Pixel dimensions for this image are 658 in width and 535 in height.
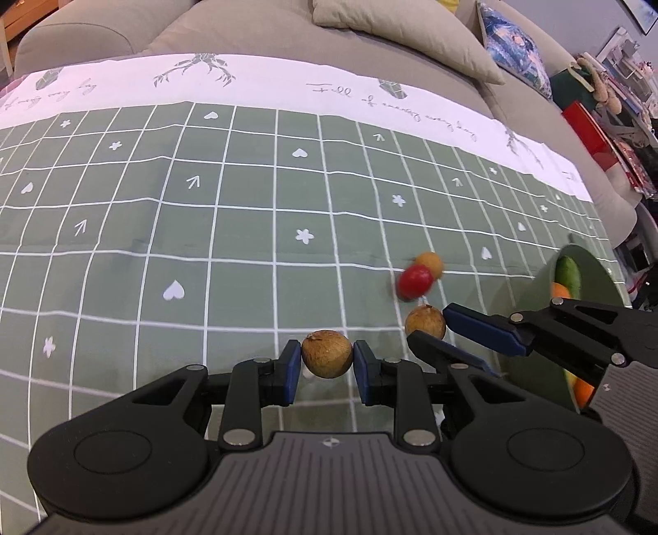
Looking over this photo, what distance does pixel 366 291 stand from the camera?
0.232m

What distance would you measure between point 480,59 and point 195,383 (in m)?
0.760

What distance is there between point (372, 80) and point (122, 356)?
0.474 meters

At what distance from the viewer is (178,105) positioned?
271 mm

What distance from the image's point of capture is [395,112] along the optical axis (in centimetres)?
37.2

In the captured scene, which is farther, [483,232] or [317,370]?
[483,232]

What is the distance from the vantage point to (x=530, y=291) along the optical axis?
21.7 centimetres

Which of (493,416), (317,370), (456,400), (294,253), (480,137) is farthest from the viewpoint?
(480,137)

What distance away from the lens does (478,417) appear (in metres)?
0.063

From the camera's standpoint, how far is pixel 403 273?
0.231m

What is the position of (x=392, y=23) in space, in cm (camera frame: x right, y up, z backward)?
(12.1, 49.4, -44.4)

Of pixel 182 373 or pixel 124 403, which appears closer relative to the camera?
pixel 124 403

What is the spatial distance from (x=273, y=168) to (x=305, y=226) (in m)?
0.069

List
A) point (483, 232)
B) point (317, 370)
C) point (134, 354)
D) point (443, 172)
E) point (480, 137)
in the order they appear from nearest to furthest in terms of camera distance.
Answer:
1. point (317, 370)
2. point (134, 354)
3. point (483, 232)
4. point (443, 172)
5. point (480, 137)

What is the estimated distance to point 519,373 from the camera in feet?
0.689

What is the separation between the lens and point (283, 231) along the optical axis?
9.26 inches

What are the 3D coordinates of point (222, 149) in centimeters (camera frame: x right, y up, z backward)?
(-10.1, 11.7, -25.7)

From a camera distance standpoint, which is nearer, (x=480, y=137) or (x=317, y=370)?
(x=317, y=370)

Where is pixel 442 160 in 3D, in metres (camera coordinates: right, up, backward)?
(0.140, 0.143, -0.348)

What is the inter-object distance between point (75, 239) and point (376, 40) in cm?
61.1

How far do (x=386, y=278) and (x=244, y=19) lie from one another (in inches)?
22.12

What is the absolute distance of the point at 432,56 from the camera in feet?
1.664

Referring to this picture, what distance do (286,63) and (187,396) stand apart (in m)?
0.448
